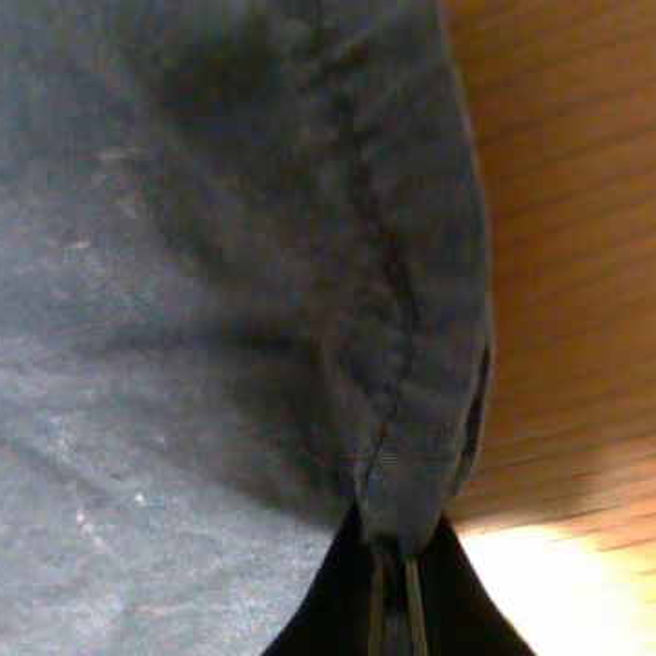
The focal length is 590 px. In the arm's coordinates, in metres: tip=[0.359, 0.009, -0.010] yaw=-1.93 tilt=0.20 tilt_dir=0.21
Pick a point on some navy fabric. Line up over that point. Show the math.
Navy fabric: pixel (152, 307)
Going straight down, the gripper lands at: (392, 530)
Offset right in the picture ≈ -0.037 m
Offset up in the picture ≈ 0.038 m
Picture right, in the arm's axes = (cos(yaw), sin(yaw)) = (cos(-1.93), sin(-1.93)) = (-0.352, -0.936)
Picture up, in the arm's axes = (-sin(yaw), cos(yaw)) = (0.936, -0.352)
Move = offset right * picture right + offset up * picture up = -0.037 * (-0.352, -0.936) + 0.038 * (0.936, -0.352) = (0.049, 0.021) m
New position = tip + move = (0.359, 0.009) + (0.049, 0.021) = (0.408, 0.030) m
Length of the move = sqrt(0.049^2 + 0.021^2) = 0.053 m
Lined up already (within 0.02 m)? 0.053 >= 0.02, so no
